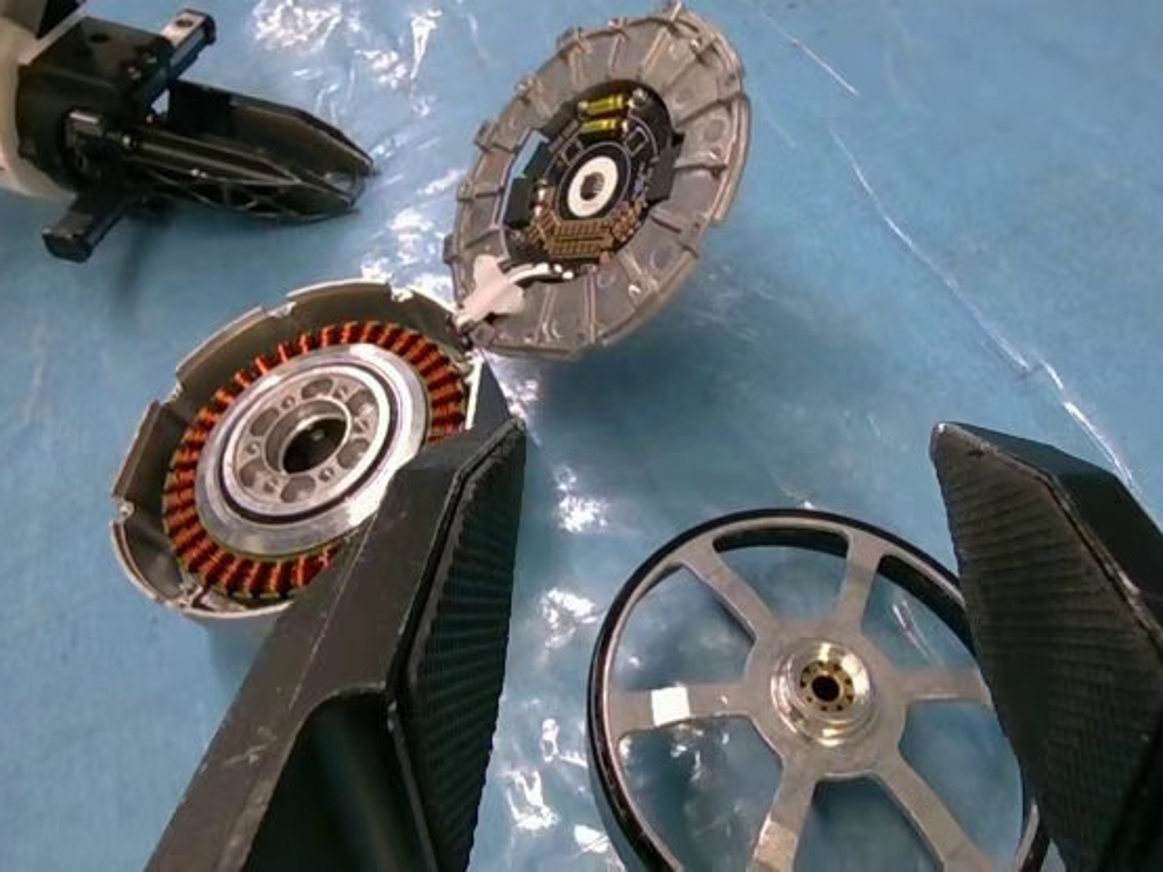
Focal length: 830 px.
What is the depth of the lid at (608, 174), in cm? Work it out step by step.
True size ≈ 9.2 cm
Endpoints: (469, 335), (726, 40)
Size in the image = sqrt((726 - 469)^2 + (335 - 40)^2) = 391 px
Depth = focal length * true size / size in the image = 830 * 9.2 / 391 = 19.5 cm
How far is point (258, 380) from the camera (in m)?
0.22
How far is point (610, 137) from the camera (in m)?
0.20
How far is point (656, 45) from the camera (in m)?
0.20
